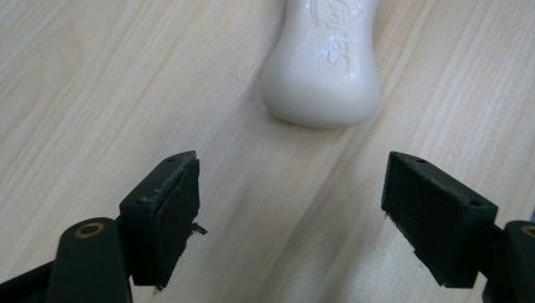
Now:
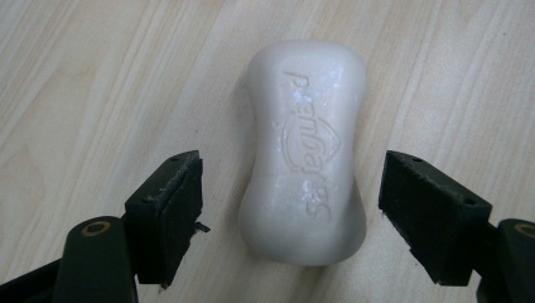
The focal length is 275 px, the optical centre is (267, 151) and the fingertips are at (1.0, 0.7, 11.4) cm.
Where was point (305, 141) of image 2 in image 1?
[332, 4]
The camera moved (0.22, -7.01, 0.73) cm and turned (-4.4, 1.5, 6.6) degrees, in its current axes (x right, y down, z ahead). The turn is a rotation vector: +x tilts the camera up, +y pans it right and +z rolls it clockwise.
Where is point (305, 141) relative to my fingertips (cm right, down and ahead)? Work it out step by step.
Match in image 1: (332, 4)
Lens distortion: small
Corrected for the turn = (332, 4) rotated by (4.4, -1.5, -6.6) degrees = (308, -30)
Shift in y = -30 − 141 = -171 px
Pixels from centre = -30 − 151 = -181 px
Depth = (focal length × move down − pixels from centre × move ahead) ÷ shift = (275 × (-7.01) − (-181) × 0.73) ÷ (-171) = (-1927.75 − (-132.13)) ÷ (-171) = -1795.62 ÷ (-171) = 10.5 cm
Right of the camera = (x − centre x) × depth ÷ focal length = (305 − 267) × 10.5 ÷ 275 = 1.5 cm
Down from the camera = (y − centre y) × depth ÷ focal length = (141 − 151) × 10.5 ÷ 275 = -0.4 cm
Offset = (right, down, depth) − fingertips = (1.5, -0.4, 10.5) − (1.0, 0.7, 11.4) = (0.5, -1.1, -0.9) cm
Is that point where the fingertips would close? maybe
